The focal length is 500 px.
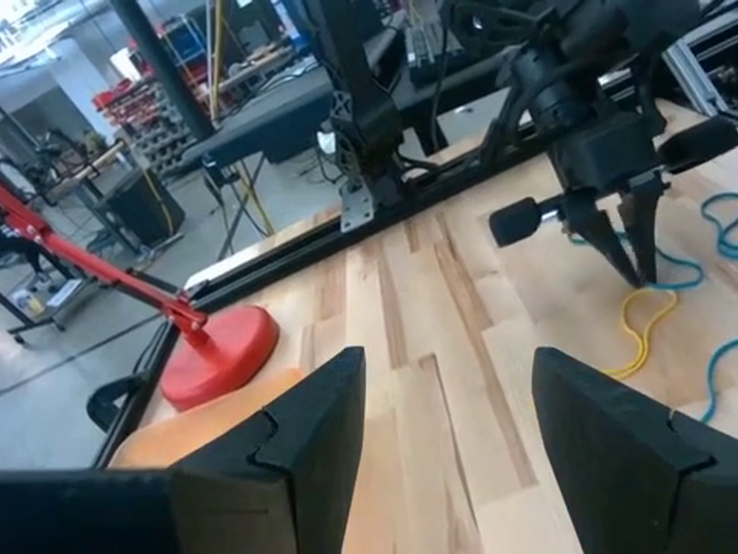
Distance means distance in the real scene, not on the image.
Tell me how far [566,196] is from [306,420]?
0.360m

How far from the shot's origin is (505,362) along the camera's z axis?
1.265 ft

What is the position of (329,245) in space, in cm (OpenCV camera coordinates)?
(-5.3, -4.3, 69.3)

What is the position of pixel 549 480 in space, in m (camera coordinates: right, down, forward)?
(0.110, 0.124, 0.293)

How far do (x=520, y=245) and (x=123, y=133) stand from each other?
4.482 metres

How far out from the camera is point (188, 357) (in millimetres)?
598

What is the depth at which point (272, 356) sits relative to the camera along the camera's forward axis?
1.848ft

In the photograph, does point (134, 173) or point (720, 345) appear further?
point (134, 173)

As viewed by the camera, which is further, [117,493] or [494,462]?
[494,462]

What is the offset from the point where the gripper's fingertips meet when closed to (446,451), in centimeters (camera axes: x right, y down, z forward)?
(3.7, 10.3, 23.9)

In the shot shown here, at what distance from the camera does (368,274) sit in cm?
60.1

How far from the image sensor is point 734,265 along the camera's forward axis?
0.347 m

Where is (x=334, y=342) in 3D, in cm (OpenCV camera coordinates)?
(-3.5, 6.8, 52.6)

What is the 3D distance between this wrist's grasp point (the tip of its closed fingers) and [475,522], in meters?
0.233

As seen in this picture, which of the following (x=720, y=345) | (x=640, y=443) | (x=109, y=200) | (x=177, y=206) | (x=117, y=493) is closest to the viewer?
(x=117, y=493)

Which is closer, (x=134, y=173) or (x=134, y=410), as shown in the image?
(x=134, y=410)

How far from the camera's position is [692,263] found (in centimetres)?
36.8

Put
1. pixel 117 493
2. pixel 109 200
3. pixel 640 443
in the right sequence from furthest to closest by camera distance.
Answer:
pixel 109 200 → pixel 640 443 → pixel 117 493

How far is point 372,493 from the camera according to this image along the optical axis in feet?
1.154

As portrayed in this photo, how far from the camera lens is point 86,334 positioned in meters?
3.583

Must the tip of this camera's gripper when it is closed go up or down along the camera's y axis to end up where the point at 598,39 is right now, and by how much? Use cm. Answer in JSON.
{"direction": "up", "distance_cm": 18.1}

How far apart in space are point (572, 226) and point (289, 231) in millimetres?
526

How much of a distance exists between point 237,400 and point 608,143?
0.352 metres

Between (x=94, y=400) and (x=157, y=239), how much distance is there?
3842mm

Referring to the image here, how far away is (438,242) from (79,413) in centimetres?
275.6

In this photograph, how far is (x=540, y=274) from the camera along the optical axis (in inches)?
17.59

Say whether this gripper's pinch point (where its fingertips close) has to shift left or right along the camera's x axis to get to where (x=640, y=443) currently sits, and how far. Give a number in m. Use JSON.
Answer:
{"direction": "right", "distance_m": 0.018}
